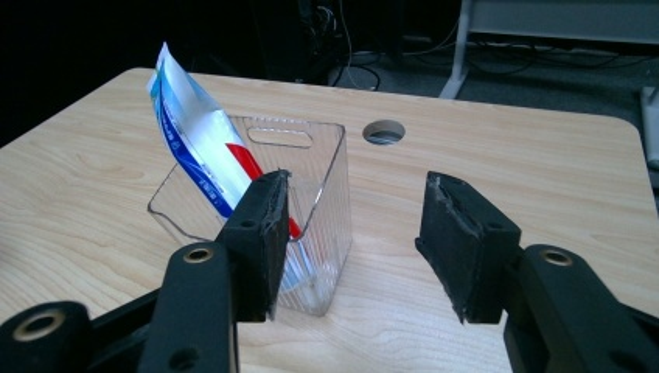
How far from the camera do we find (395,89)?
5.302 feet

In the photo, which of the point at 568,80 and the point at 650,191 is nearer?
the point at 650,191

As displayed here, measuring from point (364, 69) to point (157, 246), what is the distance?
1.66 m

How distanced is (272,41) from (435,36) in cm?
87.2

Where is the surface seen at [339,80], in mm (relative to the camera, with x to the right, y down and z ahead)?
(55, -549, 1745)

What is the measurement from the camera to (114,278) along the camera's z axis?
0.31 metres

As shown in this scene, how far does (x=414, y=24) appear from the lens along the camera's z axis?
6.143 feet

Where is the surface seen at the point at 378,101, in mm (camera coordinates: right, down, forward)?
(65, -111, 445)

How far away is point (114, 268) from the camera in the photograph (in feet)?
1.04

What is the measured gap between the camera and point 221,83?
0.55 metres

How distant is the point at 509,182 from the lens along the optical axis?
1.041 feet

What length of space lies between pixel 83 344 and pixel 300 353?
0.674ft

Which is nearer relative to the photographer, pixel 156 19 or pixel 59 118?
pixel 59 118

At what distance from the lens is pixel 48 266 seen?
0.33 meters

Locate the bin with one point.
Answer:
[311,193]

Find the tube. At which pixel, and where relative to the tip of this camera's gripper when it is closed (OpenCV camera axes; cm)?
(198, 143), offset (-9.7, -3.5, 11.5)

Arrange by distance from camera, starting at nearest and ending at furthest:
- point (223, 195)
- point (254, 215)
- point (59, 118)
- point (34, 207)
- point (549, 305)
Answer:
point (549, 305), point (254, 215), point (223, 195), point (34, 207), point (59, 118)

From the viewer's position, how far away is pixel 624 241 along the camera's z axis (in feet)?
0.85

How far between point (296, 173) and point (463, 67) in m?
1.56
